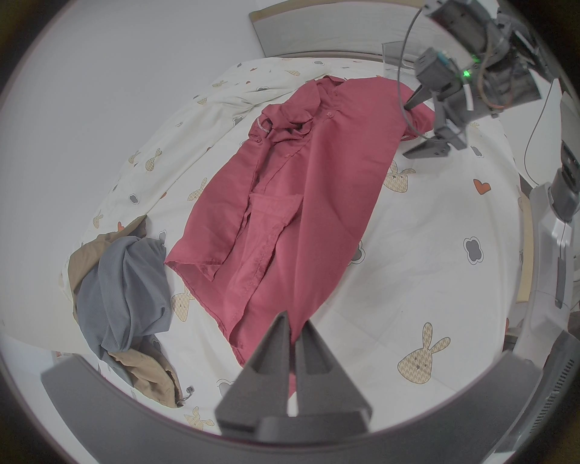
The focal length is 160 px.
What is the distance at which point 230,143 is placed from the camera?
1.309 ft

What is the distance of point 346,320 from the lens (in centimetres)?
18.1

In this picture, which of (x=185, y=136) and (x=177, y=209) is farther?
(x=185, y=136)

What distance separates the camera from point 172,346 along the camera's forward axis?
220 mm

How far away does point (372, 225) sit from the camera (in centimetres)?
21.7

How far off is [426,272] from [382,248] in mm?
76

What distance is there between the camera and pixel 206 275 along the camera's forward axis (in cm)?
24.8

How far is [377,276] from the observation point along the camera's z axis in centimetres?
19.1

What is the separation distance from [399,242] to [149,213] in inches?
25.61

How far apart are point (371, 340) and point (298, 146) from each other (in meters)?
0.353

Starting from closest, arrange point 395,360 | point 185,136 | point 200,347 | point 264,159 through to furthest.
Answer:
point 395,360
point 200,347
point 264,159
point 185,136

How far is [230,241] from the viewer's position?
0.250 m

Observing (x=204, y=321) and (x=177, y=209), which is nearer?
(x=204, y=321)

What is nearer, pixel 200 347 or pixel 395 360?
pixel 395 360

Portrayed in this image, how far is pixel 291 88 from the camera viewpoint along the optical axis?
16.77 inches

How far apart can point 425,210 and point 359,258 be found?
0.141 metres

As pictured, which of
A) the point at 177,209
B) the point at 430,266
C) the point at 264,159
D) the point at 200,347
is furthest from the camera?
the point at 177,209

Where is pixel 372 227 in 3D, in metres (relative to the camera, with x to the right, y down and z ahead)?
(0.123, -0.008, 0.216)

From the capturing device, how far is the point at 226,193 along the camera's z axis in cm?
27.0

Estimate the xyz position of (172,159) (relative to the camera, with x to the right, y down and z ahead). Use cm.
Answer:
(-37.0, -23.1, 39.6)

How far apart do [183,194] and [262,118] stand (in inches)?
11.25

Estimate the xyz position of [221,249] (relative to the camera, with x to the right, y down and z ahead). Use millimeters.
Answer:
(-110, 26, 240)

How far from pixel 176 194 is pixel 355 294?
49.5 cm
